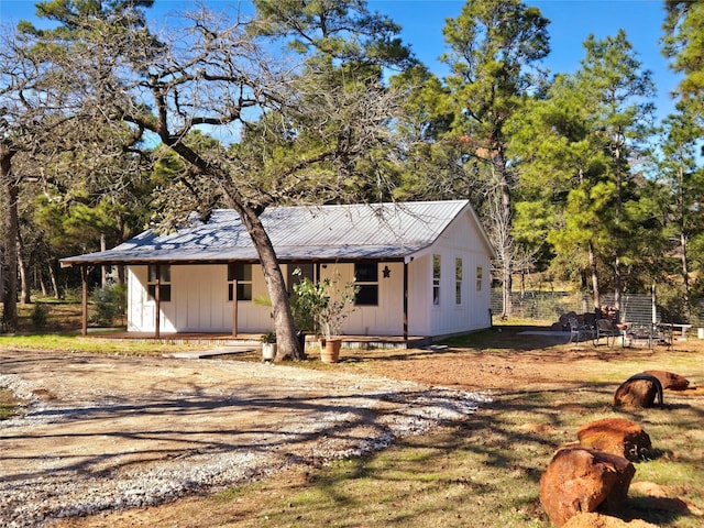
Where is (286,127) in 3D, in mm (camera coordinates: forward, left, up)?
(14008, 1315, 2752)

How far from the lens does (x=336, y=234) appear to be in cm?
1959

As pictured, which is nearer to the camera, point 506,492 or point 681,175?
point 506,492

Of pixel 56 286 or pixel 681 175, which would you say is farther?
pixel 56 286

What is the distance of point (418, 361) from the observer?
14273mm

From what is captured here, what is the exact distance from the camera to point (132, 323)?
21094mm

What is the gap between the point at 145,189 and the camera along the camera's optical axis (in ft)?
86.0

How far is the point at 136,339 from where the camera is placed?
18.7 m

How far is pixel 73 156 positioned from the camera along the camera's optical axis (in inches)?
575

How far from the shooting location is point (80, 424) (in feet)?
25.9

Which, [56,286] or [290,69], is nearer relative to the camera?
[290,69]

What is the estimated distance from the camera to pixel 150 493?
17.3 ft

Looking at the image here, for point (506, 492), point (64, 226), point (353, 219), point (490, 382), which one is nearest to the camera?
point (506, 492)

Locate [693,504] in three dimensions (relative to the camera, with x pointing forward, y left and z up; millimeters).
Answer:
(5008, -2454, -1727)

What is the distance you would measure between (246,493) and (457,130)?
88.5 ft

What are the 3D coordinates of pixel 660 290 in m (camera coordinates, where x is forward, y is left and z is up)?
(26.44, -11.70, -1.02)

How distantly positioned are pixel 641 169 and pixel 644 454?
20.5 meters

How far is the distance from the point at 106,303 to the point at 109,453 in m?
19.3

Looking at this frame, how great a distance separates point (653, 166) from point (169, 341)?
1723 cm

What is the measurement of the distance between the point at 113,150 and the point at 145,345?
6028mm

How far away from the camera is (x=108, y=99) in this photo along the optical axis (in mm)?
12211

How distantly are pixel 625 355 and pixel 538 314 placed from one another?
13.1 meters

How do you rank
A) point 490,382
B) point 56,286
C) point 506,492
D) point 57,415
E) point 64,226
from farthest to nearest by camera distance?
1. point 56,286
2. point 64,226
3. point 490,382
4. point 57,415
5. point 506,492
